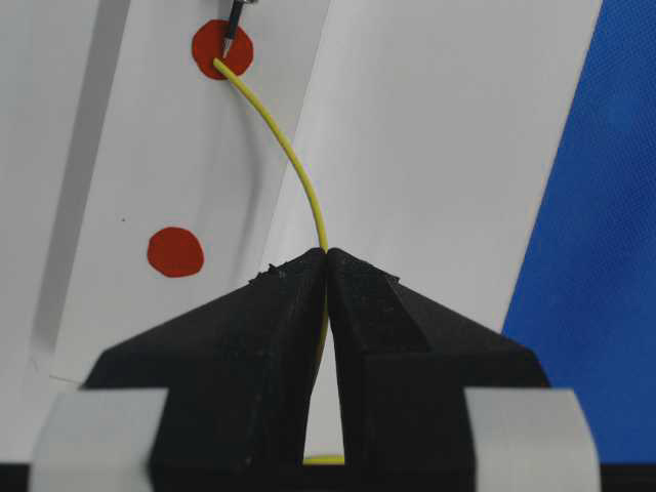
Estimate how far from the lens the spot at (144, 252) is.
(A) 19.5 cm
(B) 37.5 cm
(A) 19.5 cm
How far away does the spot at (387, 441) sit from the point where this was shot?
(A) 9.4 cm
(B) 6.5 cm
(B) 6.5 cm
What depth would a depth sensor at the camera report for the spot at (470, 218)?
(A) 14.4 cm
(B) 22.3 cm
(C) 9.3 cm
(B) 22.3 cm
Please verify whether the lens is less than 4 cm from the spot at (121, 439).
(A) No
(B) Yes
(A) No
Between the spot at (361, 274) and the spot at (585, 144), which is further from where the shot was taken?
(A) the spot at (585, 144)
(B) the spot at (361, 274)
(A) the spot at (585, 144)
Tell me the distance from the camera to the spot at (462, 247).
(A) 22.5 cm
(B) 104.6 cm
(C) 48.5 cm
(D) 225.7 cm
(A) 22.5 cm
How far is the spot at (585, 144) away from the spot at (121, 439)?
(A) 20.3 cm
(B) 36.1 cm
(A) 20.3 cm
